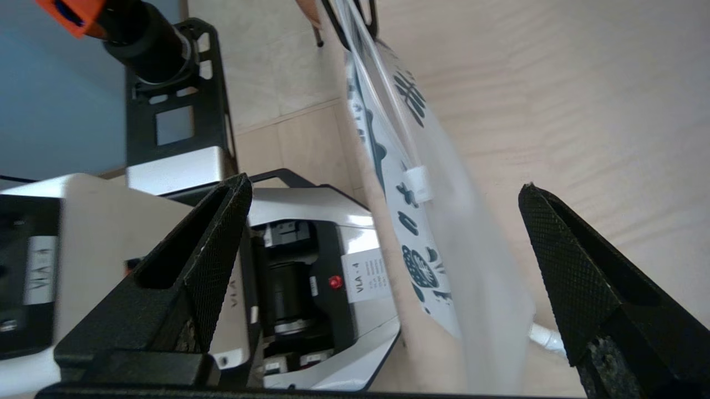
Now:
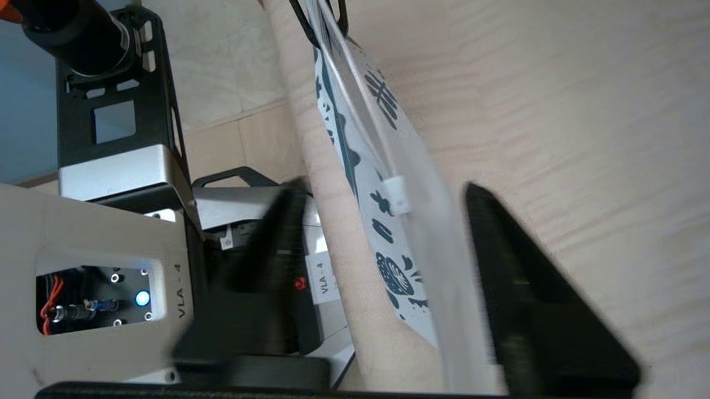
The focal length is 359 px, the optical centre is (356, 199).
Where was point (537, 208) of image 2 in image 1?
[583, 209]
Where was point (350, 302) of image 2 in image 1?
[401, 293]
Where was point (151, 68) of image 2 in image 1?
[207, 76]
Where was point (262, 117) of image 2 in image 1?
[300, 121]
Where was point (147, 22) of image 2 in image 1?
[205, 33]
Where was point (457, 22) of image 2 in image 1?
[506, 32]
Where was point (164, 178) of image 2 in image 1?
[218, 178]
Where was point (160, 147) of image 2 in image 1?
[215, 149]
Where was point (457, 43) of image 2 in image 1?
[505, 52]
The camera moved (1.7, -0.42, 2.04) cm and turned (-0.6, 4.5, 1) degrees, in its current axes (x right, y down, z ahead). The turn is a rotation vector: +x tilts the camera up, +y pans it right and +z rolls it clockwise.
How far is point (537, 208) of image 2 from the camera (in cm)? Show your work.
Same point in image 1: (583, 209)
Lens distortion: small
Corrected for the turn = (583, 209) rotated by (0.6, -4.5, -1) degrees = (545, 201)
Parallax in x = 545 - 537 = 8 px, too small to triangulate
Depth by eye: about 22.3 cm
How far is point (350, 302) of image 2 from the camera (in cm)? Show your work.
Same point in image 1: (401, 293)
Lens distortion: small
Corrected for the turn = (401, 293) rotated by (0.6, -4.5, -1) degrees = (374, 288)
Parallax in x = 374 - 350 = 24 px
Pixels from centre = 374 - 356 = 18 px
Depth = (focal length * move right - pixels from centre * move ahead) / parallax = (359 * 1.7 - 18 * 2.04) / 24 = (610.3 - 36.72) / 24 = 573.58 / 24 = 23.9 cm
